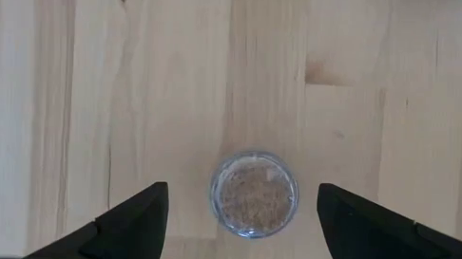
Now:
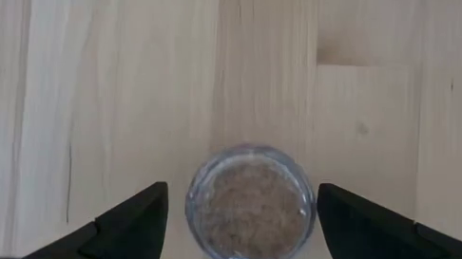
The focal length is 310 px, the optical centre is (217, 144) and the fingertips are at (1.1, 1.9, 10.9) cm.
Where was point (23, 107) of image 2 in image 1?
[70, 115]
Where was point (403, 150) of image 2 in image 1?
[370, 152]
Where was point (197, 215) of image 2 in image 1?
[219, 199]
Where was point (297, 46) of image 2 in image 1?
[290, 70]
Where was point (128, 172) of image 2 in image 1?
[156, 168]
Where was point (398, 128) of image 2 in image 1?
[366, 135]
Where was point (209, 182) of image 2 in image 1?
[228, 176]
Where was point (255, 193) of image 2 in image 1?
[259, 185]
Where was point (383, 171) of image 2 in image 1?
[354, 167]
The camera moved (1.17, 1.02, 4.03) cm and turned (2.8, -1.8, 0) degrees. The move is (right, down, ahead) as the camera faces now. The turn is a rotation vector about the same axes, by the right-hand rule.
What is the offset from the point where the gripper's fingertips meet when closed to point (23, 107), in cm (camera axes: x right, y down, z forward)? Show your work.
Same point in image 1: (70, 115)
Lens distortion: small
With the camera's turn undone = (70, 115) rotated by (-2.8, 1.8, 0) degrees = (82, 131)
Shift in x = 82 − 23 = 59 px
Pixels from centre = 82 − 217 = -135 px
Depth = (focal length × move right − pixels from centre × move ahead) / shift = (310 × 1.17 − (-135) × 4.03) / 59 = (362.7 − (-544.05)) / 59 = 906.75 / 59 = 15.4 cm
Right of the camera = (x − centre x) × depth / focal length = (23 − 217) × 15.4 / 310 = -9.6 cm
Down from the camera = (y − centre y) × depth / focal length = (107 − 144) × 15.4 / 310 = -1.8 cm
Offset = (right, down, depth) − fingertips = (-9.6, -1.8, 15.4) − (1.1, 1.9, 10.9) = (-10.7, -3.7, 4.5) cm
Is that point where the fingertips would close? no
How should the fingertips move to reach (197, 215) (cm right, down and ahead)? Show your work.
Same point in image 1: (219, 199)
Lens distortion: small
With the camera's turn undone = (219, 199) rotated by (-2.8, 1.8, 0) degrees = (229, 215)
Shift in x = 229 − 197 = 32 px
Pixels from centre = 229 − 217 = 12 px
Depth = (focal length × move right − pixels from centre × move ahead) / shift = (310 × 1.17 − 12 × 4.03) / 32 = (362.7 − 48.36) / 32 = 314.34 / 32 = 9.8 cm
Right of the camera = (x − centre x) × depth / focal length = (197 − 217) × 9.8 / 310 = -0.6 cm
Down from the camera = (y − centre y) × depth / focal length = (215 − 144) × 9.8 / 310 = 2.2 cm
Offset = (right, down, depth) − fingertips = (-0.6, 2.2, 9.8) − (1.1, 1.9, 10.9) = (-1.7, 0.3, -1.1) cm
Is that point where the fingertips would close? yes
